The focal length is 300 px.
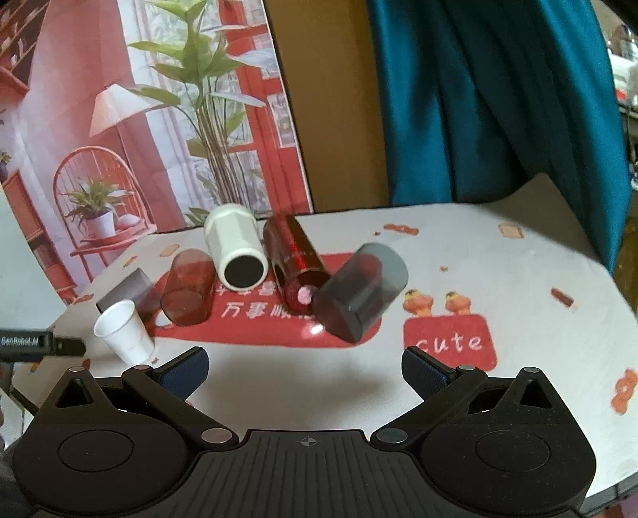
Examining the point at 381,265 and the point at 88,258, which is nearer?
the point at 381,265

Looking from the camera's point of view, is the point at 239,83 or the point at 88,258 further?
the point at 88,258

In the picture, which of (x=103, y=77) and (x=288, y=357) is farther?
(x=103, y=77)

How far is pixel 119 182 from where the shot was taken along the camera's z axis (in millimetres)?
763

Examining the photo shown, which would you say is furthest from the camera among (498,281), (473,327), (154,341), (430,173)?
(430,173)

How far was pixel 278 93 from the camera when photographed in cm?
64.4

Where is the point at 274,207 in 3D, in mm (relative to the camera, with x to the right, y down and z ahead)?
(-103, -201, 825)

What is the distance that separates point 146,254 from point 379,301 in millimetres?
552

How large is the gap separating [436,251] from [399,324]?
15.5 cm

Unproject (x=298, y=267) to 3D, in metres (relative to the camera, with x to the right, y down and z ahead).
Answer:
(-0.013, -0.012, 0.334)

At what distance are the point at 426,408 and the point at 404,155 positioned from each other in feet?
1.65

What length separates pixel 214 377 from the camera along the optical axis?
0.30 metres

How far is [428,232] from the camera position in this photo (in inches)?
17.64

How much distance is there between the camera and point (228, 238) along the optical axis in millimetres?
400

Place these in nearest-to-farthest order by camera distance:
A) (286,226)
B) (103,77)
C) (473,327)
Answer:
(473,327)
(286,226)
(103,77)

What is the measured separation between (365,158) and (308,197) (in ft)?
0.87

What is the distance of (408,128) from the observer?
1.444 feet

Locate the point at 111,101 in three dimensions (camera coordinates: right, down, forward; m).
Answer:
(-0.572, -0.511, 0.599)

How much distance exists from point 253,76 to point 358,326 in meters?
0.67

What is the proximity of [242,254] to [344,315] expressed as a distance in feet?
0.56

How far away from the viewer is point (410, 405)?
0.765 ft

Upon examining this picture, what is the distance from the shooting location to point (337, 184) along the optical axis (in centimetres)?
69.2

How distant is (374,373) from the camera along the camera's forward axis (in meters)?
0.27
